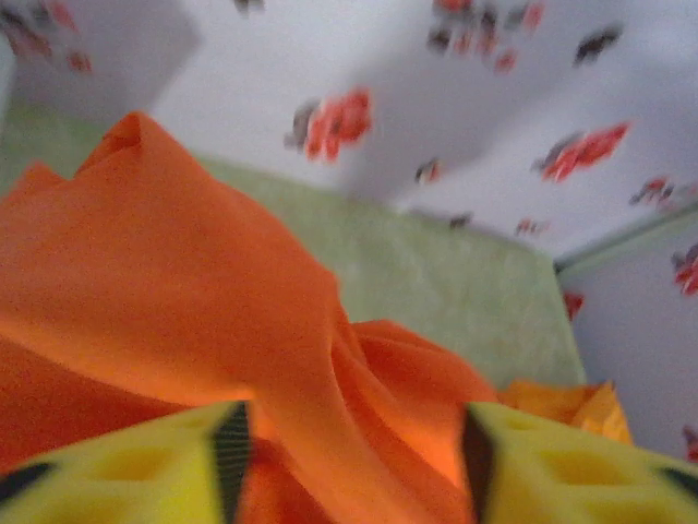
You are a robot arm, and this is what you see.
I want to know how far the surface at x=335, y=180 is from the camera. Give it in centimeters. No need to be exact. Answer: 58 centimeters
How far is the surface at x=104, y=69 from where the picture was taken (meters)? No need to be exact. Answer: 0.40 meters
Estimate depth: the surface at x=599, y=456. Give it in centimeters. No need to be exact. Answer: 7 centimeters
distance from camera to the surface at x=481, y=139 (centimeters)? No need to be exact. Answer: 53 centimeters
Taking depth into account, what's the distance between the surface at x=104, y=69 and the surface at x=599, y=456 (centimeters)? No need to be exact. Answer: 48 centimeters
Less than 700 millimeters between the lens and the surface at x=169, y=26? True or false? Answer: true
